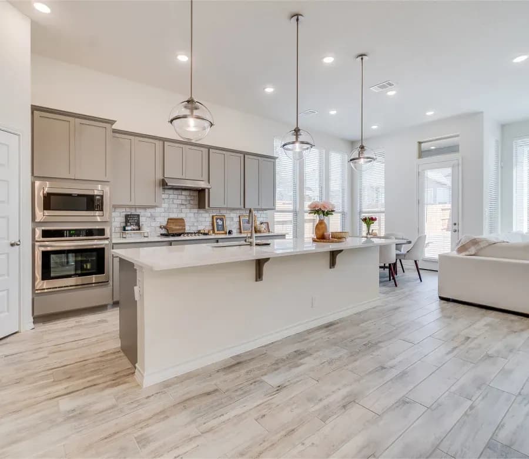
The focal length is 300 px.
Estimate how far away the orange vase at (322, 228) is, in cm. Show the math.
Edges: (321, 219), (321, 239)
True size ≈ 25.2 cm
Size in the image = 239 - 219 = 20 px
Depth = focal length * true size / size in the image = 300 * 25.2 / 20 = 378.0 cm
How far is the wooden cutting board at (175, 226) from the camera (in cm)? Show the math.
Edges: (164, 226), (185, 226)
True size ≈ 35.2 cm
Size in the image = 185 - 164 = 21 px
Depth = focal length * true size / size in the image = 300 * 35.2 / 21 = 502.9 cm
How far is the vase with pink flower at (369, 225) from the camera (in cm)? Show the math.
Edges: (369, 215), (369, 236)
True size ≈ 35.1 cm
Size in the image = 236 - 215 = 21 px
Depth = focal length * true size / size in the image = 300 * 35.1 / 21 = 501.4 cm
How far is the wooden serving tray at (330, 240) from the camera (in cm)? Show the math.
Edges: (312, 240), (345, 240)
True size ≈ 39.0 cm
Size in the image = 345 - 312 = 33 px
Depth = focal length * true size / size in the image = 300 * 39.0 / 33 = 354.5 cm
